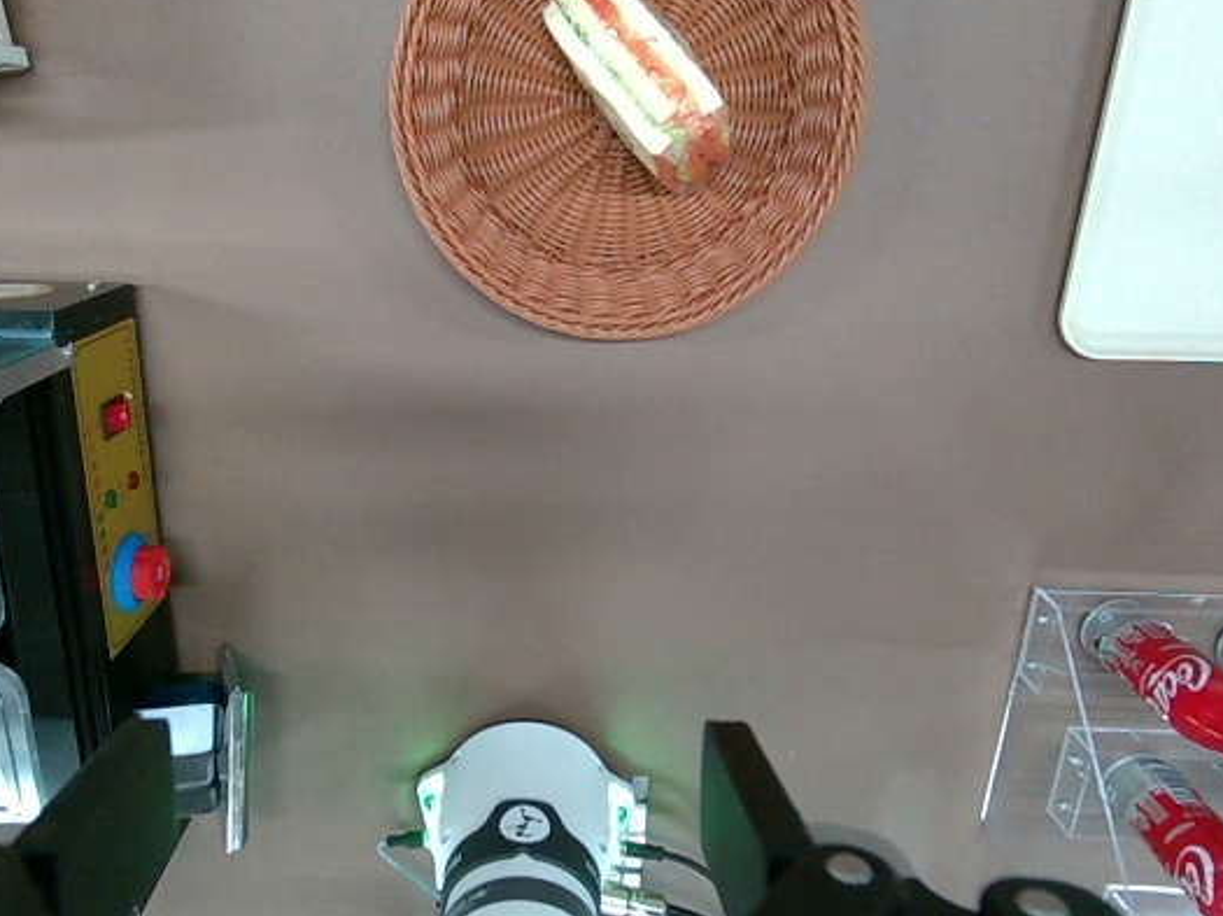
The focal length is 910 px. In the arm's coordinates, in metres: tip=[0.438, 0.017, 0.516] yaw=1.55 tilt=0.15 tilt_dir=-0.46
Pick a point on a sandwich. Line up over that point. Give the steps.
Sandwich: pixel (639, 71)
Going straight down, the gripper lands at: (533, 317)
Offset right in the image ≈ 0.062 m
Offset up in the image ≈ 0.148 m
Image right, in the arm's axes = (cos(yaw), sin(yaw)) = (cos(1.55), sin(1.55)) = (0.021, 1.000)
Image up, in the arm's axes = (-sin(yaw), cos(yaw)) = (-1.000, 0.021)
Move = offset right × image right + offset up × image up = 0.062 × (0.021, 1.000) + 0.148 × (-1.000, 0.021) = (-0.147, 0.065) m
Target = tip + move = (0.438, 0.017) + (-0.147, 0.065) = (0.291, 0.082) m
Distance to move = √((-0.147)² + 0.065²) = 0.161 m
Lined up already (within 0.02 m)? 0.161 ≥ 0.02, so no
